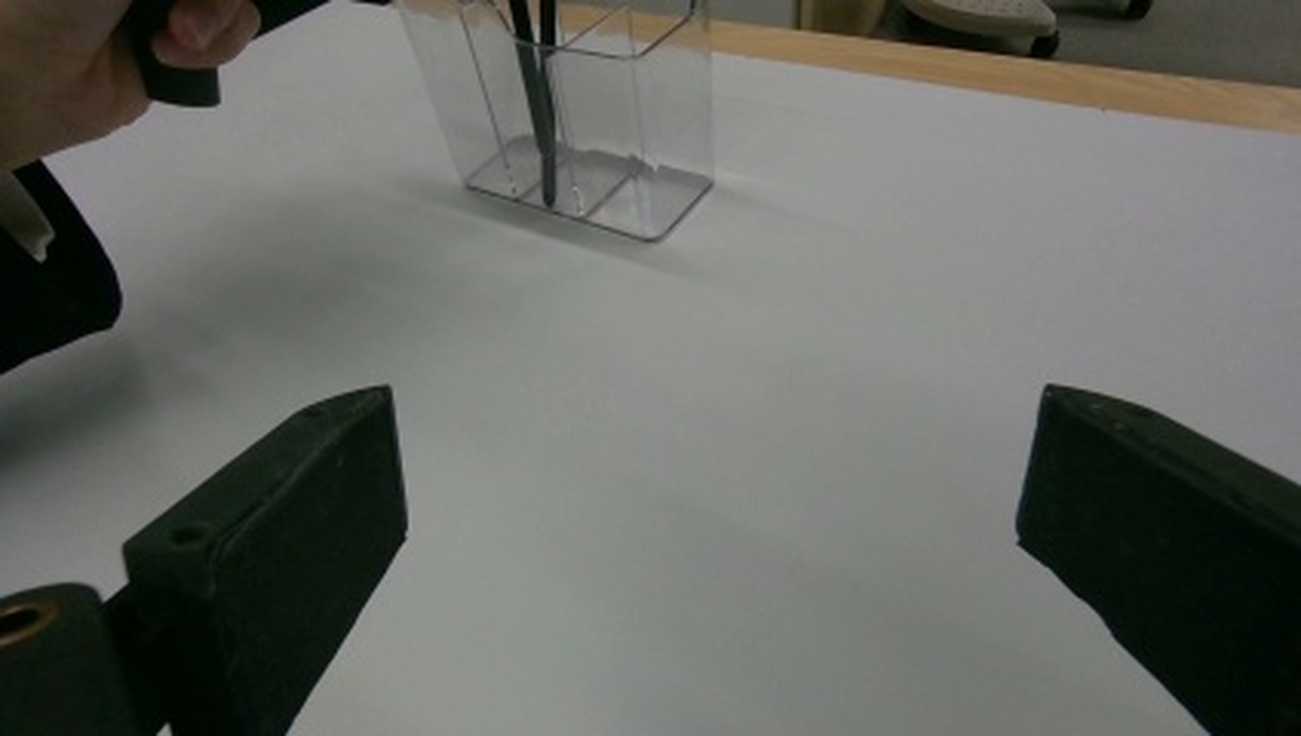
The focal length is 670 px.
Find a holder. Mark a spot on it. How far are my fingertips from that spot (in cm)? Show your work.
Where the fingertips would meet: at (702, 406), depth: about 11.2 cm
Holder: at (572, 99), depth: about 27.1 cm
Forward = object depth - fingertip depth = 27.1 - 11.2 = 15.9 cm
Right of the fingertips: about -4.0 cm
Down from the fingertips: about -11.6 cm
Total distance = sqrt(forward^2 + right^2 + down^2) = sqrt(15.9^2 + (-4.0)^2 + (-11.6)^2) = 20.1 cm
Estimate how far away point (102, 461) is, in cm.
25.4
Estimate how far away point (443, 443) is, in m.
0.243
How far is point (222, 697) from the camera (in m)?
0.060
